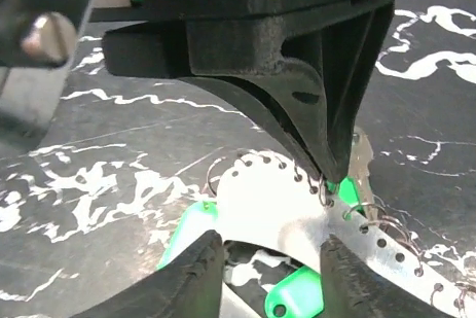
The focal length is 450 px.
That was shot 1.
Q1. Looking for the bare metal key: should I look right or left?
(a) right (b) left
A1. a

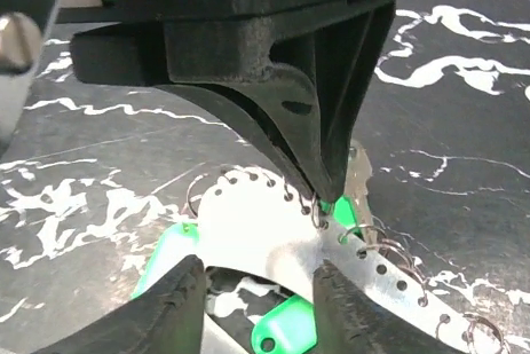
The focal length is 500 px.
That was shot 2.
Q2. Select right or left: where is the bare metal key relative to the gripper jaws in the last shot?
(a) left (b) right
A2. b

